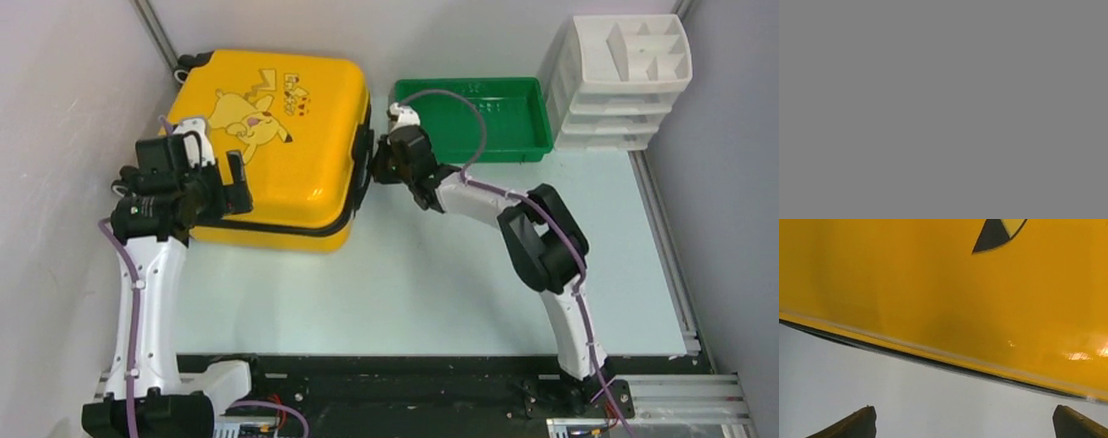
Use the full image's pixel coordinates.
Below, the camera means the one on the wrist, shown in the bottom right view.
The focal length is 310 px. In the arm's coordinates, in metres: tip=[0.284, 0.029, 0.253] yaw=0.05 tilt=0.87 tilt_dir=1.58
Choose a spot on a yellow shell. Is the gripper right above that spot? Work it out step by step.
Yellow shell: at (950, 270)
Where the gripper would land: (958, 385)
Offset right in the image ≈ -0.007 m
Offset up in the image ≈ 0.070 m
Image right, in the arm's axes = (cos(yaw), sin(yaw)) = (cos(0.05), sin(0.05)) = (0.999, 0.050)
Image up, in the arm's axes = (-sin(yaw), cos(yaw)) = (-0.050, 0.999)
Move = offset right × image right + offset up × image up = -0.007 × (0.999, 0.050) + 0.070 × (-0.050, 0.999) = (-0.010, 0.070) m
Target = tip + move = (0.284, 0.029) + (-0.010, 0.070) = (0.274, 0.099) m
Length of the move = √((-0.010)² + 0.070²) = 0.071 m
Lined up (within 0.02 m)? 0.071 ≥ 0.02, so no
